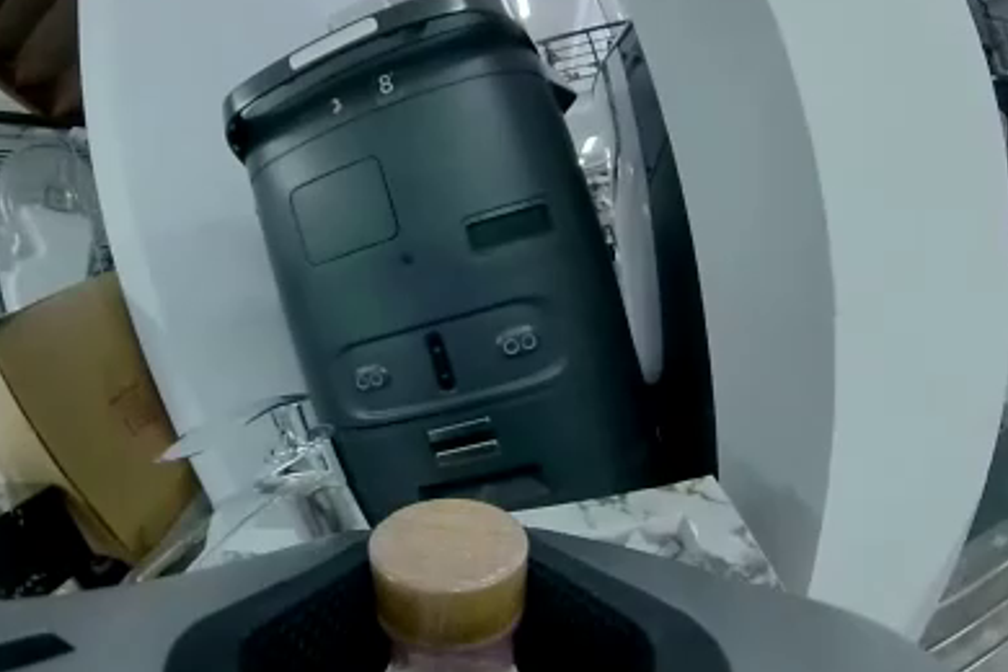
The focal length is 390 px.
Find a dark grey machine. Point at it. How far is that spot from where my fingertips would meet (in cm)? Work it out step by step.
Where the fingertips would meet: at (440, 520), depth ≈ 10.7 cm
Dark grey machine: at (432, 280), depth ≈ 54.8 cm
Ahead = object depth - fingertip depth = 54.8 - 10.7 = 44.1 cm
Right of the fingertips ≈ -3.8 cm
Down from the fingertips ≈ -13.3 cm
Distance = sqrt(ahead^2 + right^2 + down^2) = sqrt(44.1^2 + (-3.8)^2 + (-13.3)^2) = 46.2 cm
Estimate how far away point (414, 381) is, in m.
0.586
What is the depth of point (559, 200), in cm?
52.5
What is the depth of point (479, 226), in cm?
52.7
